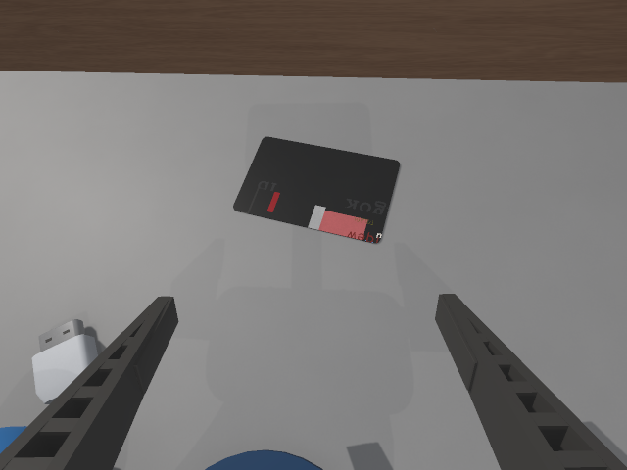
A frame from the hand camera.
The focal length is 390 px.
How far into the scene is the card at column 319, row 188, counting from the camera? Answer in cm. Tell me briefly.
Depth: 22.1 cm.
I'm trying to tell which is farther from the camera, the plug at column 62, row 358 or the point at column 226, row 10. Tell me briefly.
Probably the point at column 226, row 10.
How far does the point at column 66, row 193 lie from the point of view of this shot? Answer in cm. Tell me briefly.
24.1 cm from the camera.
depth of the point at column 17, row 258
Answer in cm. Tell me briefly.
Approximately 22.5 cm.
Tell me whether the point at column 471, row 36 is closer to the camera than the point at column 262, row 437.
no
